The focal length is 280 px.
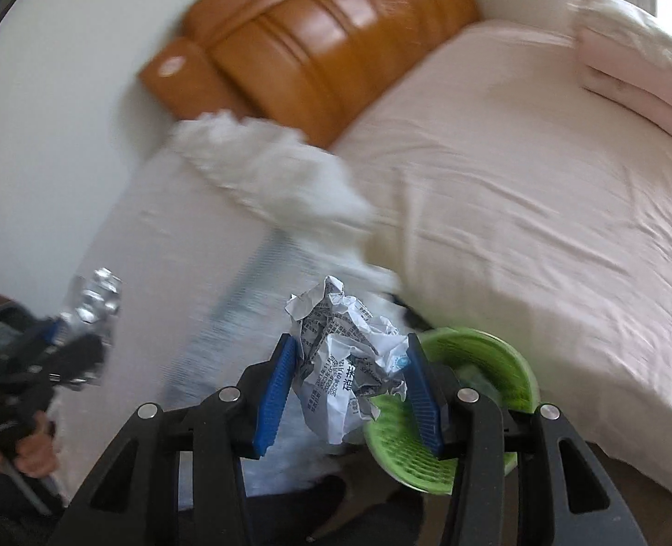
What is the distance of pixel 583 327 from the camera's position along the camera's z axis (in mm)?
338

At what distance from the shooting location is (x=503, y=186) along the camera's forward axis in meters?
0.509

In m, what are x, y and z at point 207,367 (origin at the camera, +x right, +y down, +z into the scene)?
(-0.120, 0.088, 0.235)

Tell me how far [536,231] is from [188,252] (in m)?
0.572

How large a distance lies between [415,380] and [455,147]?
652 millimetres

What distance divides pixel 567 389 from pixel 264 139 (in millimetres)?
608

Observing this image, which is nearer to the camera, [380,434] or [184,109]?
[380,434]

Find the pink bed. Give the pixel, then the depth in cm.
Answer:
[533,188], 48.1 cm

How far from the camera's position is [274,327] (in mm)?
259

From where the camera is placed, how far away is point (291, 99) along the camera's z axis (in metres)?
0.598

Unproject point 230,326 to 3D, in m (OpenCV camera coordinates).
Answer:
(-0.094, 0.047, 0.240)

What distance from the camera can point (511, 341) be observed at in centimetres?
40.8

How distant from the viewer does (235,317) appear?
0.788 ft

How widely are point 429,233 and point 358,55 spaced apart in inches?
22.50

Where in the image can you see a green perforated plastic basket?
(482, 349)

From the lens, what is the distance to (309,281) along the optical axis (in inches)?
10.61

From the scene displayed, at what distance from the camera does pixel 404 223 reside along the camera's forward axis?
561 millimetres

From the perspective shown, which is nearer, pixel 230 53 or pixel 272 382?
pixel 272 382

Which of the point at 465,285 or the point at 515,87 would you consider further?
the point at 515,87
